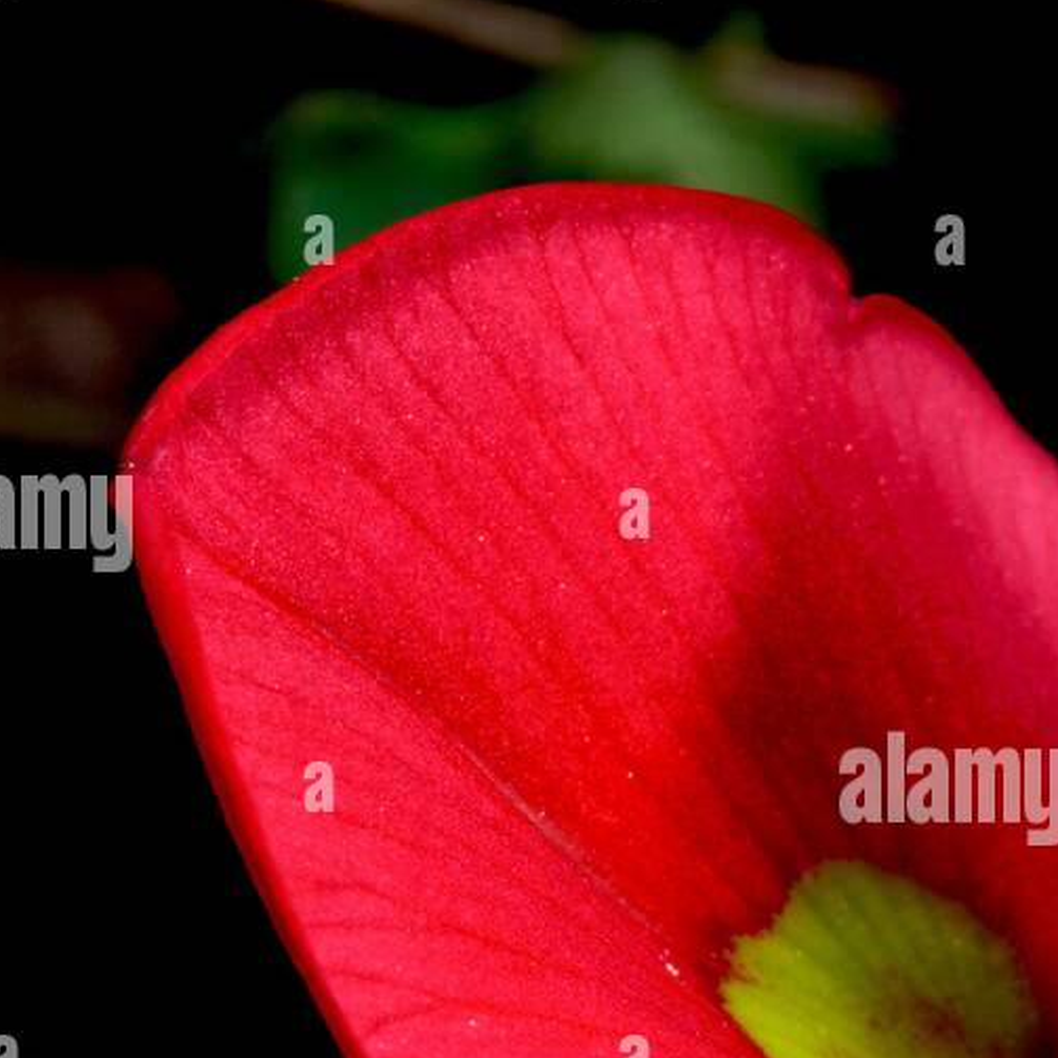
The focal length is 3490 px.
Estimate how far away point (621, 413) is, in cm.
5.0
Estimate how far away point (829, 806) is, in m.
0.053
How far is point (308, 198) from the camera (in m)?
0.069
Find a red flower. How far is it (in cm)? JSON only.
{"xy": [798, 926], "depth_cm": 5.3}
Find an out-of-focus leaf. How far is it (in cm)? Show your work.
Location: (550, 139)
Opposite edges: (270, 167), (878, 123)
Size in pixels = √((878 − 270)² + (167 − 123)²) = 610 px
Physical size ≈ 1.2 cm
Distance = focal length × physical size / size in pixels = 3490 × 1.2 / 610 = 6.9 cm
